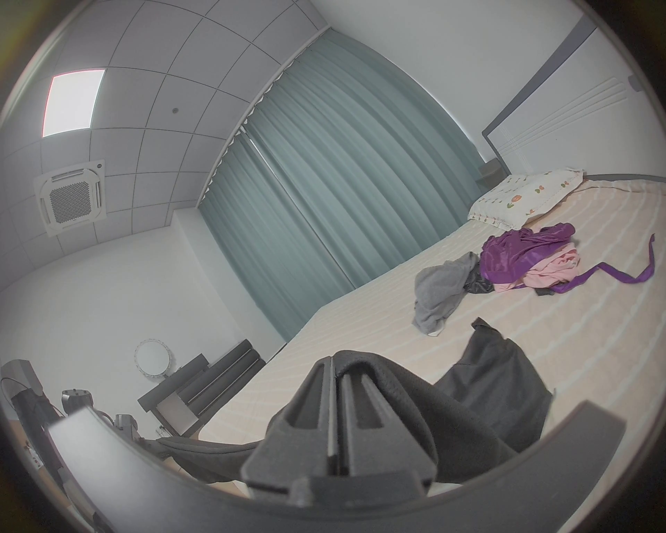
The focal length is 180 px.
> How far back from the lens is the spot at column 252, row 367? A rough figure will do.
2.2 m, roughly.
> The spot at column 255, row 272 vs the spot at column 305, row 116, which is nearer the lens?
The spot at column 305, row 116, it seems.
> Tell me which of the spot at column 412, row 161 and the spot at column 181, row 267 is more distant from the lens.
It's the spot at column 181, row 267.
> Which has the larger depth value, the spot at column 274, row 310 or the spot at column 305, row 284?
The spot at column 274, row 310 is farther.
